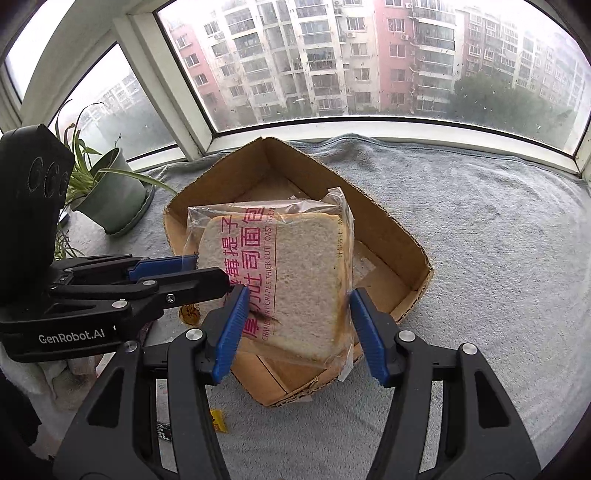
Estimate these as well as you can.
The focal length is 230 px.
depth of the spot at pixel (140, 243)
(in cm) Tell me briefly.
Roughly 31.9 cm from the viewpoint.
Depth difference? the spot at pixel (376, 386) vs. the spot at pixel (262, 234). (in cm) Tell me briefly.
By about 4.3 cm.
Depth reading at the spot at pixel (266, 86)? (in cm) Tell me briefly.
About 30.5 cm.
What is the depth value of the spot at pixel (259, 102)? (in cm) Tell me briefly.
33.1 cm from the camera.
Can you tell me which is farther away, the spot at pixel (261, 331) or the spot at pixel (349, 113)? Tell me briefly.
That would be the spot at pixel (349, 113).
